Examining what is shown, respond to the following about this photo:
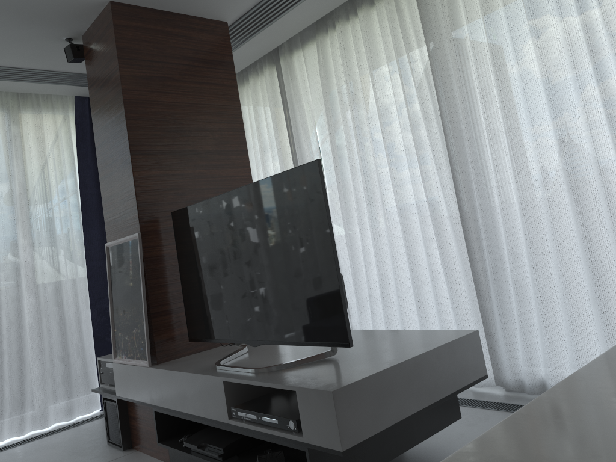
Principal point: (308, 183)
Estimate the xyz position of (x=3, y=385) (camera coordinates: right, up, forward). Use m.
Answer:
(-2.15, -1.43, 3.75)

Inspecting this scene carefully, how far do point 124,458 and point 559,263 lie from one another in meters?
2.55

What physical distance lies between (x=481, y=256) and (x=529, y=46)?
1170 mm

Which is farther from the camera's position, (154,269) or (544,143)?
(154,269)

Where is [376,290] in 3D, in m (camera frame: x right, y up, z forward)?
(0.48, -0.74, 3.67)

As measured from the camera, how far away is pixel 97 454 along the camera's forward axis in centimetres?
310

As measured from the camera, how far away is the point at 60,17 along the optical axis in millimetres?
3146

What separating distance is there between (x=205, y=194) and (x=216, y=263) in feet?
2.32

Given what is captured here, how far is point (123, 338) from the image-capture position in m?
3.04

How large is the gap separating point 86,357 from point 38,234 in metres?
1.03

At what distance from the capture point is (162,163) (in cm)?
305

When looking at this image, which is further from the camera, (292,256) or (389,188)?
(389,188)

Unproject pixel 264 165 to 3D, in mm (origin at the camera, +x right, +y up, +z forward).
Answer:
(-362, 150, 4467)

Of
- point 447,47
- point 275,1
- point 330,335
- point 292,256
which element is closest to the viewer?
point 330,335

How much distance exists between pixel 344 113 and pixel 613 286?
1995 millimetres

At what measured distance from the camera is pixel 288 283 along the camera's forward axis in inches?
85.7

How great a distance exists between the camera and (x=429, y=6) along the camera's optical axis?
3.17 meters

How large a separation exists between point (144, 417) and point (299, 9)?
106 inches

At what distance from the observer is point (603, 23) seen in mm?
2462

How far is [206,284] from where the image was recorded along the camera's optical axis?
2675 millimetres

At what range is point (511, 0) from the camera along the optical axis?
2807 millimetres

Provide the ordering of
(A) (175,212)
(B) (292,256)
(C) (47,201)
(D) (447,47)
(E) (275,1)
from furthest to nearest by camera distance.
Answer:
(C) (47,201), (E) (275,1), (D) (447,47), (A) (175,212), (B) (292,256)
